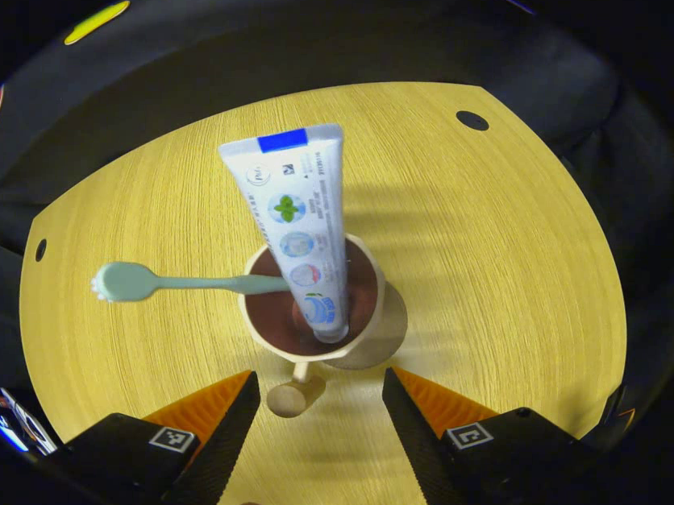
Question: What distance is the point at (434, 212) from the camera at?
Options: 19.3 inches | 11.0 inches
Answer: 11.0 inches

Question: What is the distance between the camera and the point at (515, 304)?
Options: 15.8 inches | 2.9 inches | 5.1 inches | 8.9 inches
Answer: 8.9 inches

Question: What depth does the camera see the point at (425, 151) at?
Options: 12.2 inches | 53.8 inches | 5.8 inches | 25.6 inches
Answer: 12.2 inches

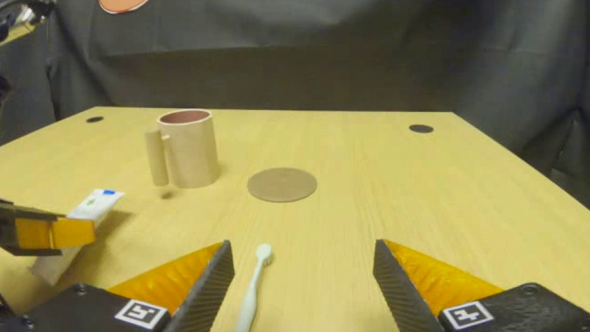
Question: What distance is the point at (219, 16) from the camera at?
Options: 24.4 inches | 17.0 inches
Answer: 24.4 inches

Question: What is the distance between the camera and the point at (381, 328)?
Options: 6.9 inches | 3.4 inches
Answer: 6.9 inches

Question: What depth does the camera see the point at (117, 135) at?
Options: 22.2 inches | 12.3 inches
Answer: 22.2 inches

